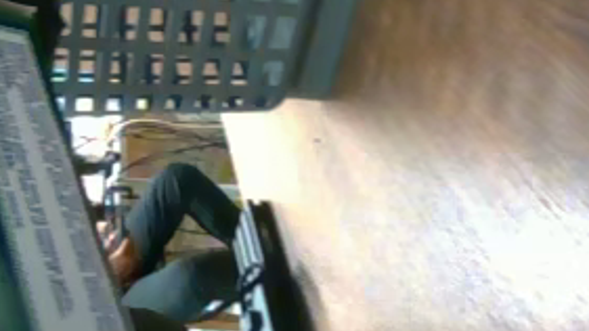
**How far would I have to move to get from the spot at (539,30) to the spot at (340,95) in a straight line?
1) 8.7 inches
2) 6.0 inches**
1) 8.7 inches

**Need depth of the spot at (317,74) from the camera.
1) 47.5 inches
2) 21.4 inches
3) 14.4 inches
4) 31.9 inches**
2) 21.4 inches

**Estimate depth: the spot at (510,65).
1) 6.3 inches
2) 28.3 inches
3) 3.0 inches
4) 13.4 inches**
4) 13.4 inches

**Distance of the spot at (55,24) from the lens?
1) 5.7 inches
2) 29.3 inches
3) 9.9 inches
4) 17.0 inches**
1) 5.7 inches

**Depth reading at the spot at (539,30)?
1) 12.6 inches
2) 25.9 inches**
1) 12.6 inches

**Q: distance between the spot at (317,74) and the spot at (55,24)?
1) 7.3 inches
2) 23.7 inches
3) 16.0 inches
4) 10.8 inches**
3) 16.0 inches

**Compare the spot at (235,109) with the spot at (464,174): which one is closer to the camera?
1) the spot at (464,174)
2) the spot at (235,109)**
1) the spot at (464,174)

